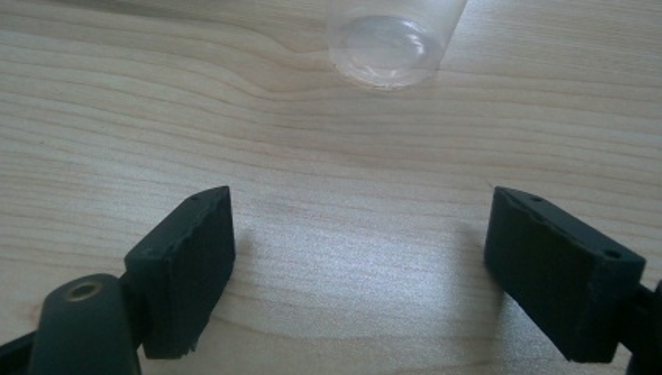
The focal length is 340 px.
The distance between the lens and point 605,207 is 11.1 centimetres.
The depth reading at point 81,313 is 5.2 centimetres.
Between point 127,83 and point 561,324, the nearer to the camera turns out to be point 561,324.
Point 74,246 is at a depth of 10.6 centimetres.
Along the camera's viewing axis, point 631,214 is 11.0 centimetres out.
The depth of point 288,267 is 10.2 centimetres.
